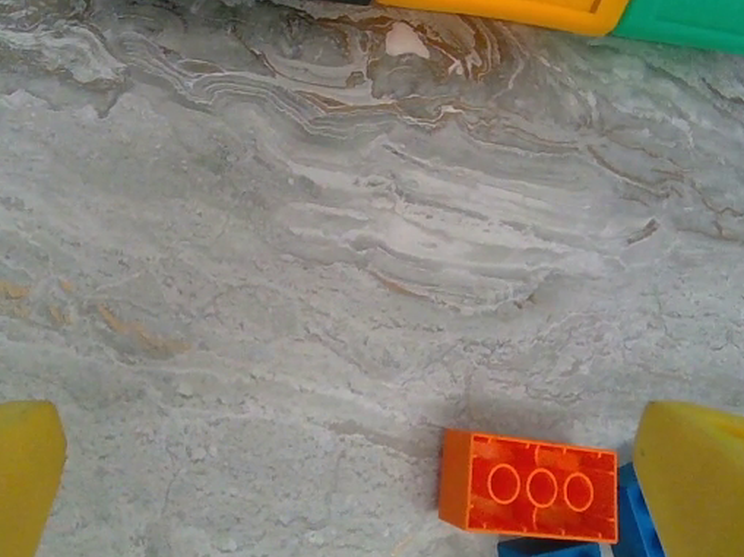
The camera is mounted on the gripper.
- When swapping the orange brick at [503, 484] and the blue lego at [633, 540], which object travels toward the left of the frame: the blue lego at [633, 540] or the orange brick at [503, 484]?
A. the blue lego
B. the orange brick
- A
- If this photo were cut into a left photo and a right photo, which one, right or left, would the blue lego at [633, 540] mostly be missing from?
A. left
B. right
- A
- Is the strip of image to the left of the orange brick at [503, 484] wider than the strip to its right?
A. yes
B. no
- A
